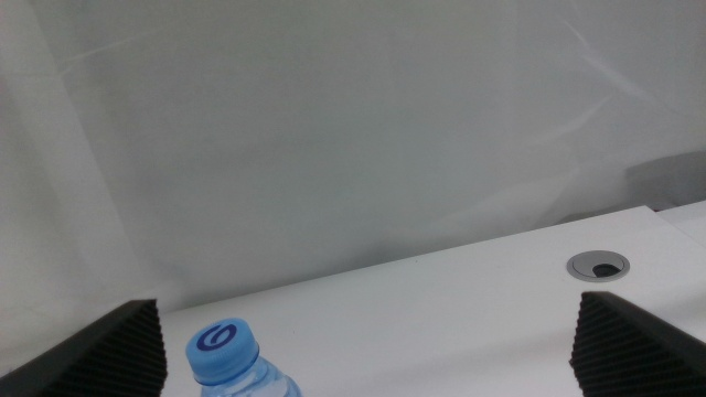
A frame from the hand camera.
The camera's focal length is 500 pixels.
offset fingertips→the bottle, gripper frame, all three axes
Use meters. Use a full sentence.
Along the gripper's own axes, the bottle is offset from the fingertips by 0.059 metres to the left, 0.079 metres down and 0.082 metres forward.
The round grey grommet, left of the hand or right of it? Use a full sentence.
From the hand's current position, the round grey grommet is to the right.
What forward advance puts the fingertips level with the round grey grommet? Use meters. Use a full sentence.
Depth-wise, along the approach, the round grey grommet lies in front of the fingers by 0.333 metres.
